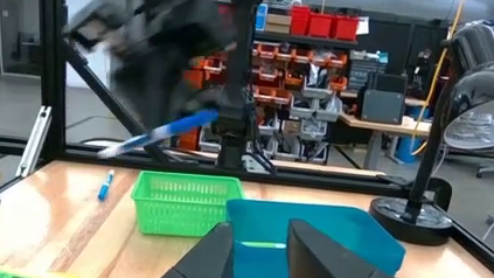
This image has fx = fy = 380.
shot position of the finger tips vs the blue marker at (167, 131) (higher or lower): Lower.
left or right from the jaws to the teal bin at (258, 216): Right.
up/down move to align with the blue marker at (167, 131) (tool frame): 3.3 centimetres down.
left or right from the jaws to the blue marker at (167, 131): Left.
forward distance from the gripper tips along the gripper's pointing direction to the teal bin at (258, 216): 34.6 centimetres.
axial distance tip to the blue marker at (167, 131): 23.9 centimetres.
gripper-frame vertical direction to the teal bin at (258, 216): Down.
